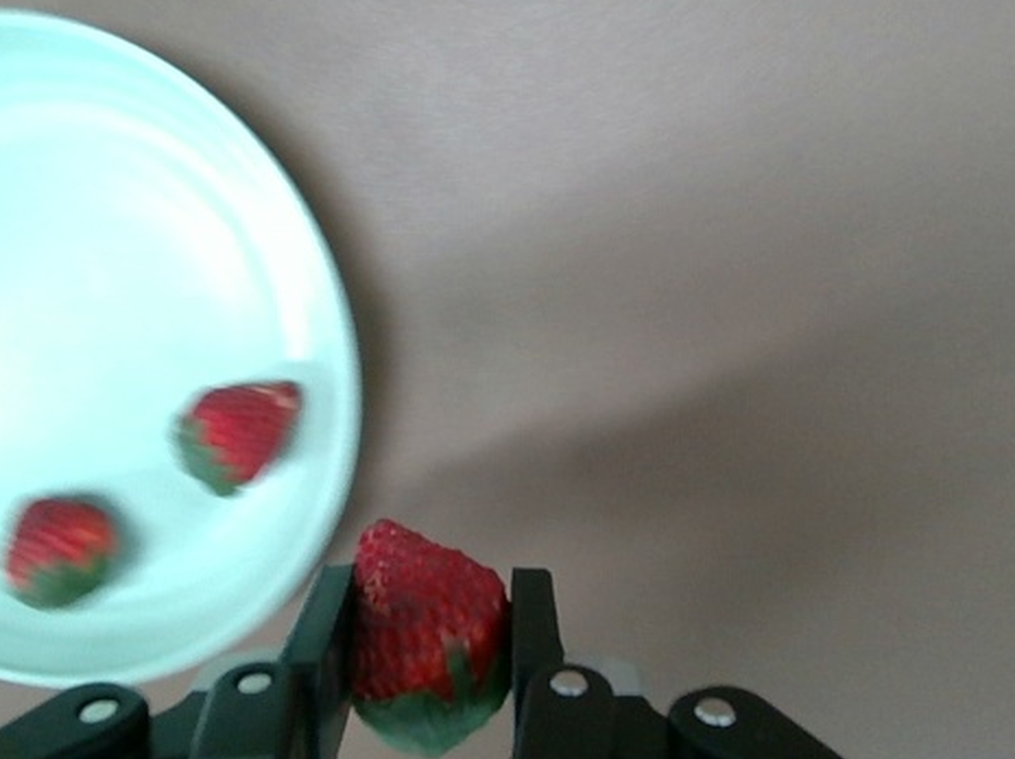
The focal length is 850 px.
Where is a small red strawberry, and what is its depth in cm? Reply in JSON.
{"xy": [64, 548], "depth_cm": 24.6}
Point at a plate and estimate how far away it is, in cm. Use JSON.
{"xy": [44, 243], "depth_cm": 25.6}
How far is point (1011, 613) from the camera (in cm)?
24.3
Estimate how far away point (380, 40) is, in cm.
23.9
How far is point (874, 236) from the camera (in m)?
0.232
